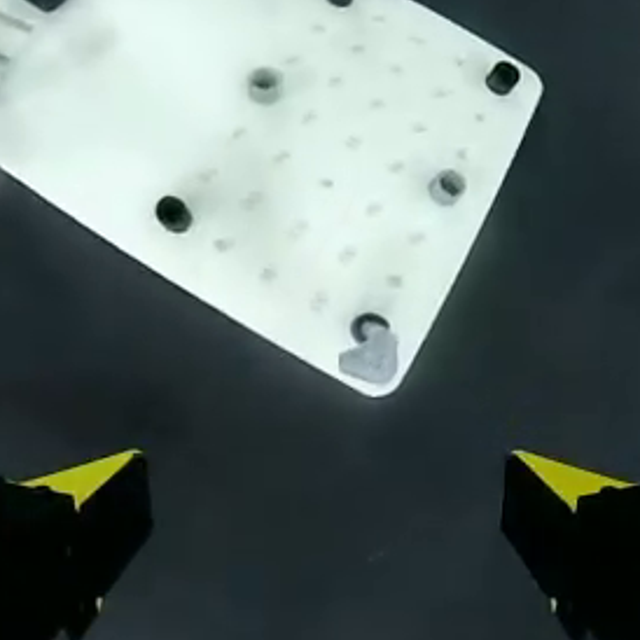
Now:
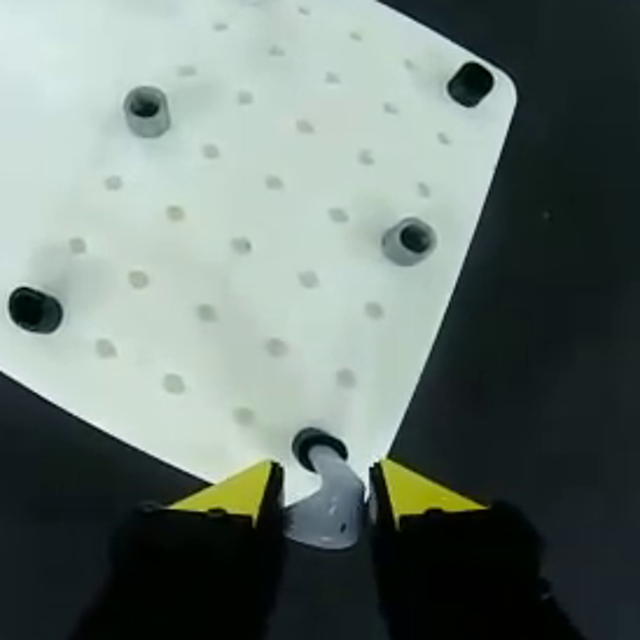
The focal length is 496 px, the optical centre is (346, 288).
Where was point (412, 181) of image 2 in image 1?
[453, 146]
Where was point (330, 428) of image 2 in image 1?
[381, 313]
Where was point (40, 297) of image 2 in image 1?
[180, 205]
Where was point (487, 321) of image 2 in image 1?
[506, 256]
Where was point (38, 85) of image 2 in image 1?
[179, 60]
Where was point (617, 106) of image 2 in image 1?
[633, 102]
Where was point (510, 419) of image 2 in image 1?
[521, 335]
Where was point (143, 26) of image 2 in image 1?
[259, 24]
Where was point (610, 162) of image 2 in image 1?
[622, 147]
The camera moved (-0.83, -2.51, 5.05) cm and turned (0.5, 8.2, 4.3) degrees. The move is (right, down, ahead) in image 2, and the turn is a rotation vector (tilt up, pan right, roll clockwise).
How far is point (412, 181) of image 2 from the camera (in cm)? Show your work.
Same point in image 1: (453, 146)
Lens distortion: too large to triangulate
Depth by eye ≈ 14.3 cm
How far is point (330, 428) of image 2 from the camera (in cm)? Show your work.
Same point in image 1: (381, 313)
Lens distortion: small
With the camera's turn undone = (381, 313) rotated by (-0.5, -8.2, -4.3) degrees = (312, 317)
Shift in y = 317 - 428 = -111 px
Pixels from centre = 317 - 288 = 29 px
Depth = (focal length * move down - pixels from centre * move ahead) / shift = (496 * (-2.51) - 29 * 5.05) / (-111) = (-1244.96 - 146.45) / (-111) = -1391.41 / (-111) = 12.5 cm
